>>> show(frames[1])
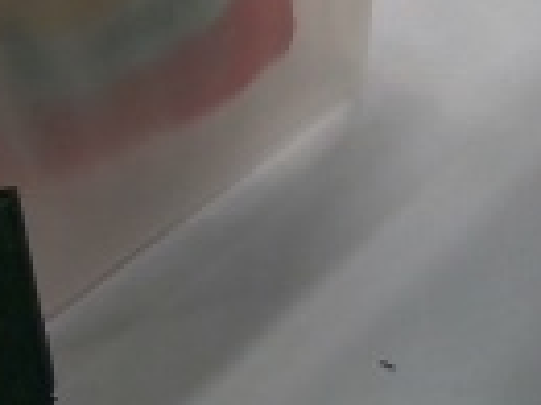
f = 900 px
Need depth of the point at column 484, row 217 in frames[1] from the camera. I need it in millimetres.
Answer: 209
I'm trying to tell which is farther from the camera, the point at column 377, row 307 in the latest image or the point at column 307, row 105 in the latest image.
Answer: point at column 307, row 105 in the latest image
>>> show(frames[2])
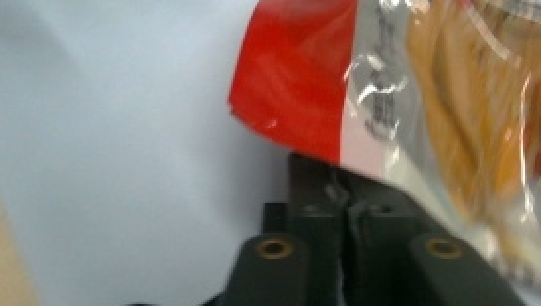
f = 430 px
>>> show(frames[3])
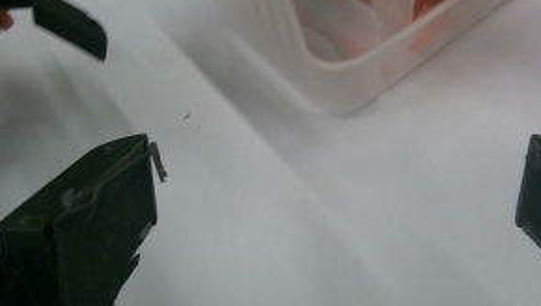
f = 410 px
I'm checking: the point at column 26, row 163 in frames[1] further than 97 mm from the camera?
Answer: Yes.
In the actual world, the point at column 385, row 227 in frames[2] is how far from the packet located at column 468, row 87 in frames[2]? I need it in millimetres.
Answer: 38
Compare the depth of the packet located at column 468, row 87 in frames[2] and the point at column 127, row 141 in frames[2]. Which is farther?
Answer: point at column 127, row 141 in frames[2]
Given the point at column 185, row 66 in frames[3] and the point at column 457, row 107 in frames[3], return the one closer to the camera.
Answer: point at column 457, row 107 in frames[3]
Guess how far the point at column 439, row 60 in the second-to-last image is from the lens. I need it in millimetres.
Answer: 89
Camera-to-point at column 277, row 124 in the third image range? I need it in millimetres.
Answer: 232
